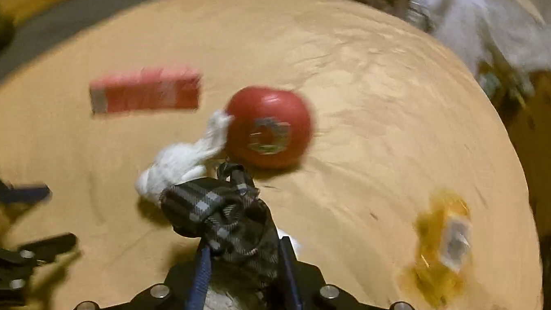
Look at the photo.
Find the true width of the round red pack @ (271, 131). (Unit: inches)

~2.6 in

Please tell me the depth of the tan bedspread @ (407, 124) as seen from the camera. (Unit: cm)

~29.5 cm

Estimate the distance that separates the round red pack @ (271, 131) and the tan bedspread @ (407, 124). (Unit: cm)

~24.4 cm

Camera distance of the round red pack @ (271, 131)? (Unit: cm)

~18.1 cm

